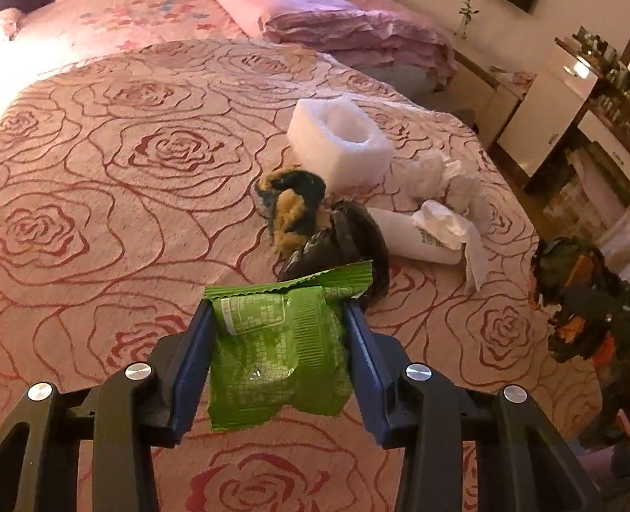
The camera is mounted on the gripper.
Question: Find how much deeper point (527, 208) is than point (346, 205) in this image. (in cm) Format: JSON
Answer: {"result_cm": 129.3}

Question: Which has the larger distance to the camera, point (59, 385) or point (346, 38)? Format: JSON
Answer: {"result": "point (346, 38)"}

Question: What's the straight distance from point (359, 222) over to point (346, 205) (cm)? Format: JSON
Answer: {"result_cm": 1.3}

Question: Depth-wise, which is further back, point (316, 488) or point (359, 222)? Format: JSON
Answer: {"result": "point (359, 222)"}

